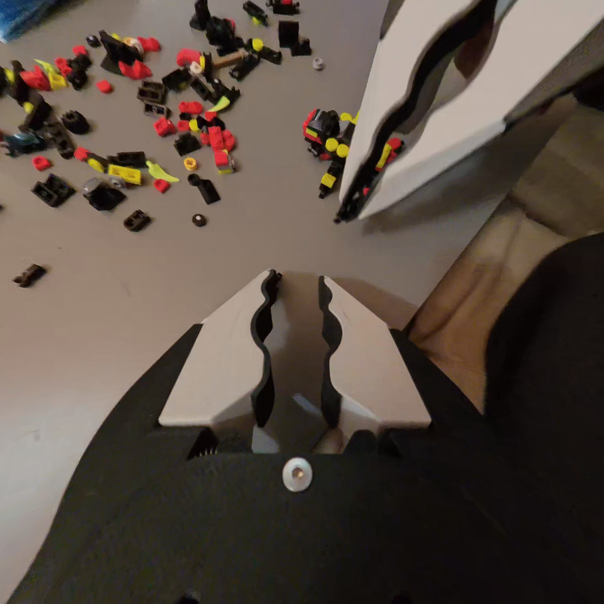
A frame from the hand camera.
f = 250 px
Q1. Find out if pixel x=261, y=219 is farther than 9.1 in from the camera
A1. nope

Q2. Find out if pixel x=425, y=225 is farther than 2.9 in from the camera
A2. yep

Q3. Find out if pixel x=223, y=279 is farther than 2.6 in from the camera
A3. yep

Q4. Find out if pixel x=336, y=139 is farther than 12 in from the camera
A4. nope

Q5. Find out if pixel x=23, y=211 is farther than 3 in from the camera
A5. yep

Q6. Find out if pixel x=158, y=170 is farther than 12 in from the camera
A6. nope

